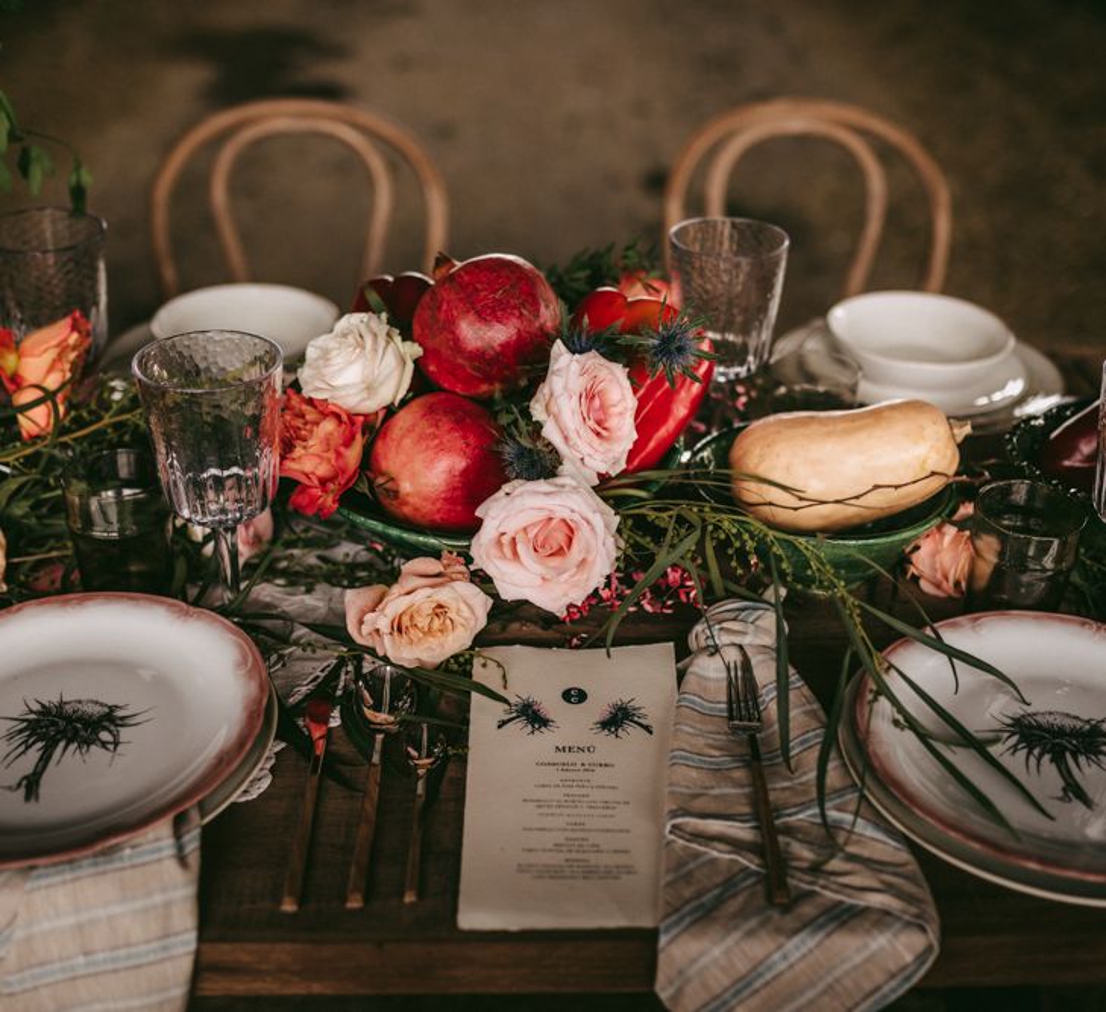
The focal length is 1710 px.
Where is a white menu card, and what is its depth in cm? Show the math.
Position in the image: (566, 789)
Edge pixels: (542, 926), (590, 650)
Apparent span = √((590 - 542)² + (926 - 650)²) = 280 px
True span ≈ 17.6 cm
Depth = focal length × true span / apparent span = 1710 × 17.6 / 280 = 107.5 cm
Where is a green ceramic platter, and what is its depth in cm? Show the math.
Position in the image: (436, 539)
Edge pixels: (339, 515), (675, 466)
Apparent span = √((675 - 339)² + (515 - 466)²) = 340 px
True span ≈ 24.0 cm
Depth = focal length × true span / apparent span = 1710 × 24.0 / 340 = 120.7 cm
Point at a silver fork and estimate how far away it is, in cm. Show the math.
Position in the image: (751, 727)
Edge pixels: (739, 645), (782, 903)
Apparent span = √((782 - 739)² + (903 - 645)²) = 262 px
True span ≈ 16.9 cm
Depth = focal length × true span / apparent span = 1710 × 16.9 / 262 = 110.3 cm
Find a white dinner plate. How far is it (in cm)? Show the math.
Position in the image: (955, 404)
Edge pixels: (772, 349), (1058, 401)
Apparent span = √((1058 - 772)² + (401 - 349)²) = 291 px
True span ≈ 25.6 cm
Depth = focal length × true span / apparent span = 1710 × 25.6 / 291 = 150.4 cm
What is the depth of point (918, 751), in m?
1.07
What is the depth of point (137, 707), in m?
1.09
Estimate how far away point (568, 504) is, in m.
1.09
